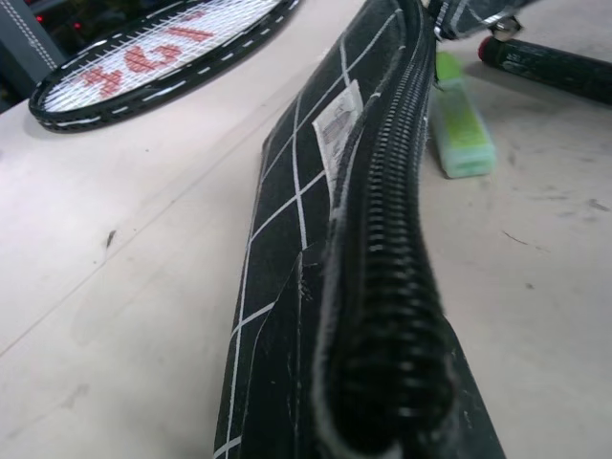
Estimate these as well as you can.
Query: Point (108, 445) vs point (238, 222), which is nearer the lens? Answer in a sentence.
Result: It looks like point (108, 445) is nearer.
Query: What distance separates point (571, 281) from the camera? Round it. Answer in a sentence.
Result: That's 14 centimeters.
Query: How distant is point (73, 295) from point (108, 445)? Round it. Tell me briefly.
Result: Straight line: 10 centimeters.
Query: How far is it from point (571, 281) over to point (238, 222)? Round it. Answer in a sentence.
Result: The distance is about 16 centimeters.
Query: How far does the camera sit from point (24, 307)? Round it. Tell me briefly.
Result: 22 centimeters.
